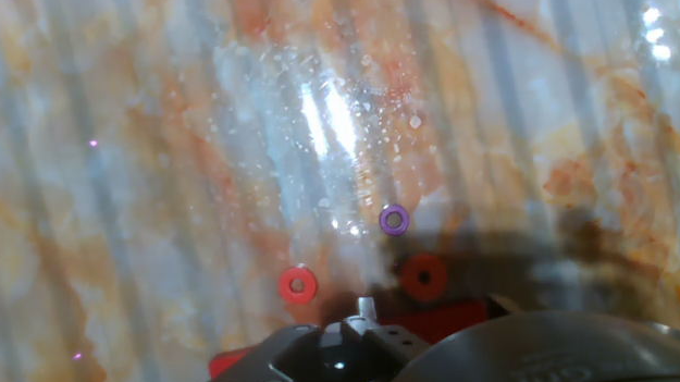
The vector from the surface at column 551, row 205 to the surface at column 436, row 24 has a length of 13.8 centimeters.
From where the picture was taken, the surface at column 360, row 180 is about 32.0 centimeters away.
Seen from the camera, the surface at column 436, row 24 lies at a depth of 31.6 centimeters.
In this image, the depth of the surface at column 57, row 335 is roughly 33.1 centimeters.
The z-distance from the camera to the surface at column 452, row 35 is 31.5 centimeters.
The z-distance from the camera to the surface at column 551, row 205 is 31.6 centimeters.
The vector from the surface at column 348, row 96 to the surface at column 57, row 335 has a length of 25.0 centimeters.
